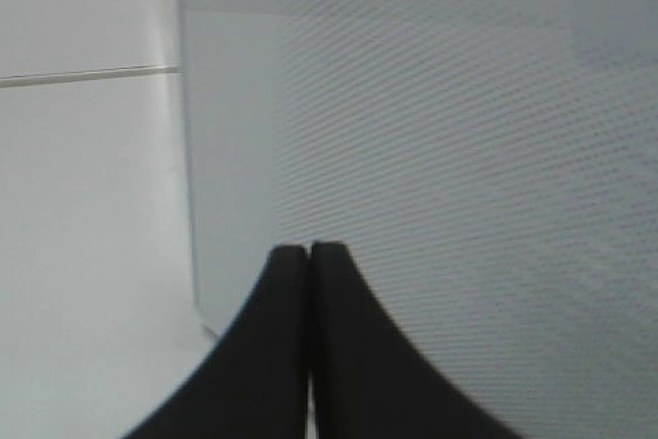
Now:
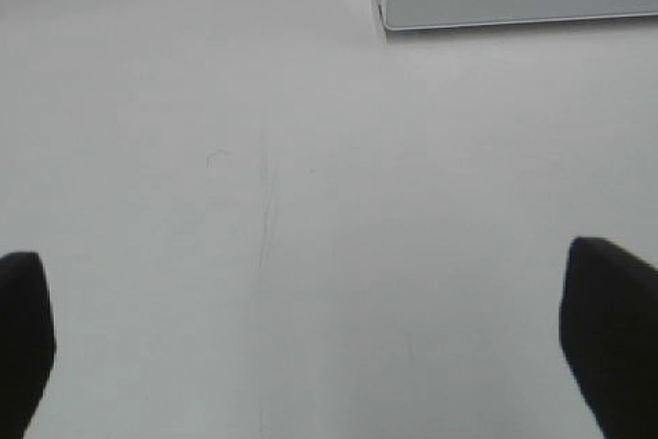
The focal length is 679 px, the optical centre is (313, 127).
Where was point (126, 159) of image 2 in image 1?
out of view
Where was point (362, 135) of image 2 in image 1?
out of view
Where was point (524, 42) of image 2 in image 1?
hidden
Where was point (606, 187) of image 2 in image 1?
out of view
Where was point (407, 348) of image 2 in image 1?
out of view
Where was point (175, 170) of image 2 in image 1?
out of view
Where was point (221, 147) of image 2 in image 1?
out of view
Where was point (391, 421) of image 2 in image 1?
out of view
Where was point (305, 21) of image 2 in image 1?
[86, 312]
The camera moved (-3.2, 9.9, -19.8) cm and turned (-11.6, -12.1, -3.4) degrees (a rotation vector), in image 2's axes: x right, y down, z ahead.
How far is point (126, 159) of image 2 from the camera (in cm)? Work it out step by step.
Same point in image 1: out of view, so can't triangulate
Depth by eye ≈ 46.1 cm
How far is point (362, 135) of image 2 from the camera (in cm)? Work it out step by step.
Same point in image 1: out of view, so can't triangulate
Depth by eye ≈ 45.9 cm
